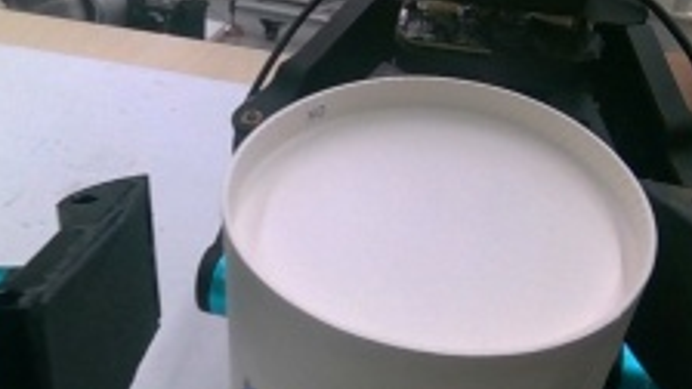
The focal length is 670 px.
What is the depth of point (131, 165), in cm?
37.0
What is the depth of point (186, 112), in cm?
43.0
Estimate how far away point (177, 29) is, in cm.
187.0
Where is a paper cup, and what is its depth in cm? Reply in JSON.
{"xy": [440, 230], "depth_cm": 8.6}
